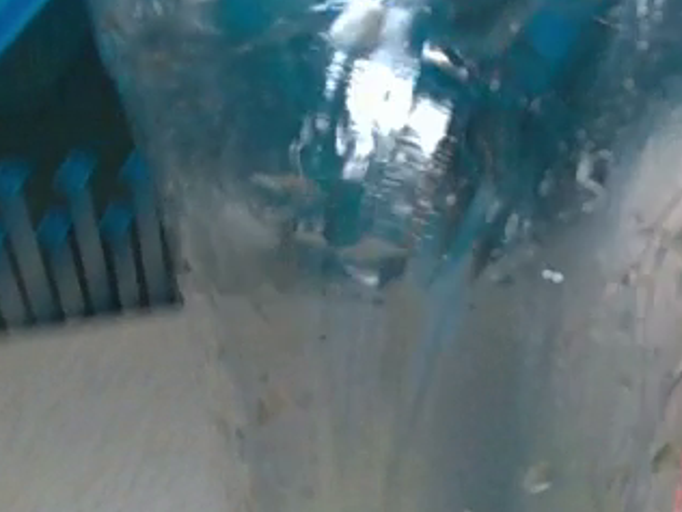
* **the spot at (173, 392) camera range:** 551 mm
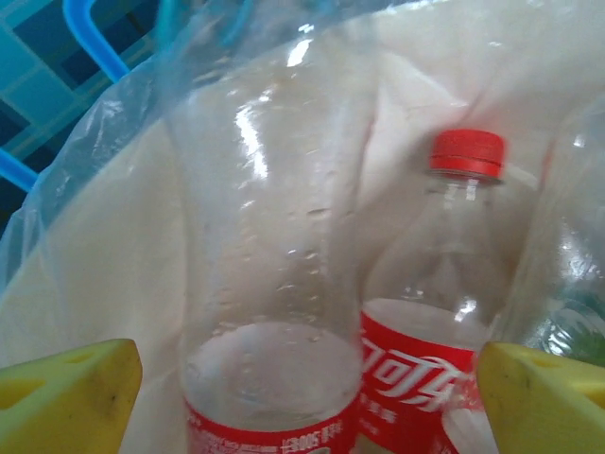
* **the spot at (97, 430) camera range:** 77 mm
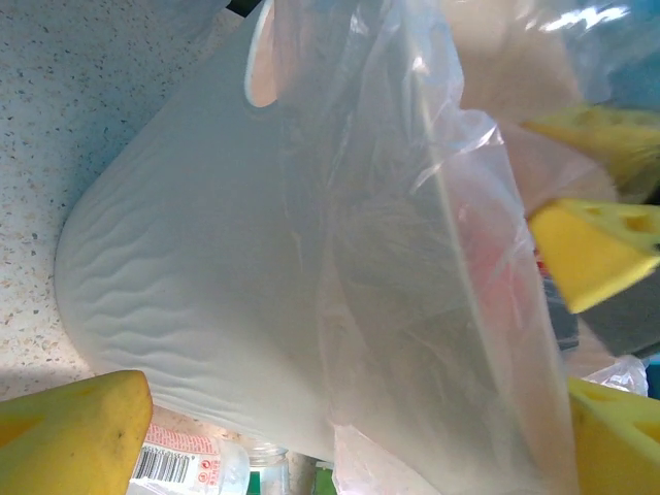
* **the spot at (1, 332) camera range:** 252 mm
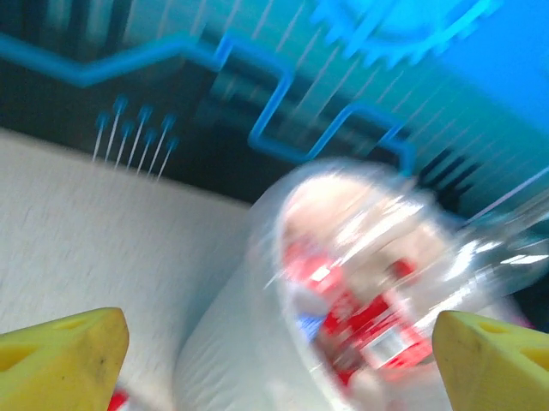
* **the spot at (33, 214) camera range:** 462 mm
